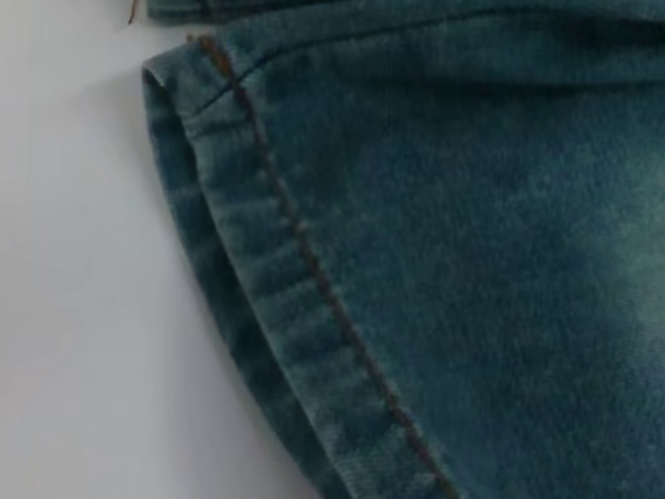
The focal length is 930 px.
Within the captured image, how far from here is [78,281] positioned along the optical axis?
6.39 inches

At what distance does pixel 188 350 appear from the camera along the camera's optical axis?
16.0 centimetres

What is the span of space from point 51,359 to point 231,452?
0.035 meters

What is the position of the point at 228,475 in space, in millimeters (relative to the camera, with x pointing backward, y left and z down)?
(-157, 18, 38)

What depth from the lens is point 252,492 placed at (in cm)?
15.6

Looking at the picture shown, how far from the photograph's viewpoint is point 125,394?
15.9cm

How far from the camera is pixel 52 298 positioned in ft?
0.531

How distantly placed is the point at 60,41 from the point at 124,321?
54 mm

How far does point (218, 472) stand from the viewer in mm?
157

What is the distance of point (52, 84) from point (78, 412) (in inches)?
2.36

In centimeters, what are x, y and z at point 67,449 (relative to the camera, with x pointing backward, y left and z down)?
(-15.7, 4.5, 3.4)

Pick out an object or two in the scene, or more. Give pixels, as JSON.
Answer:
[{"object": "stitched hem", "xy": [307, 305]}]

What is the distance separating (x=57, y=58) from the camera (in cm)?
16.9

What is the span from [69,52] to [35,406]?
0.065 meters

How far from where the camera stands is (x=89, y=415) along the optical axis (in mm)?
158
